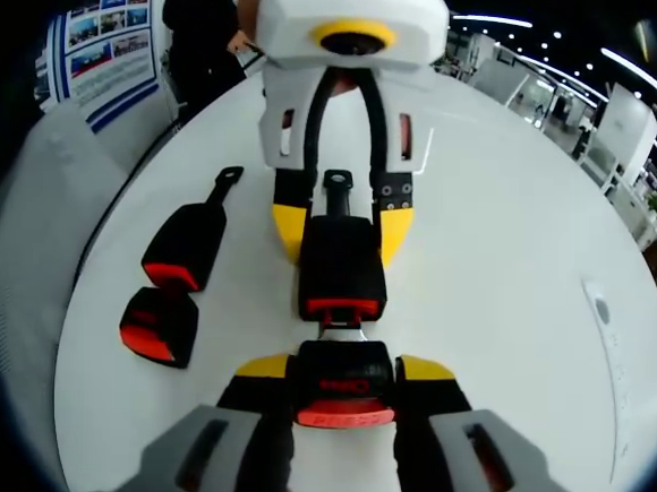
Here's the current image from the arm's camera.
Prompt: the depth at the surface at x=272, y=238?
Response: Around 18.9 centimetres.

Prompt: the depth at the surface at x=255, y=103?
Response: Around 42.4 centimetres.

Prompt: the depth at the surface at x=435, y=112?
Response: Around 44.6 centimetres.

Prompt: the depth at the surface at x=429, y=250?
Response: Around 18.6 centimetres.

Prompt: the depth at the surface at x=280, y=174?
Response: Around 13.0 centimetres.

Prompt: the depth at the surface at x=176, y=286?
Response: Around 13.8 centimetres.

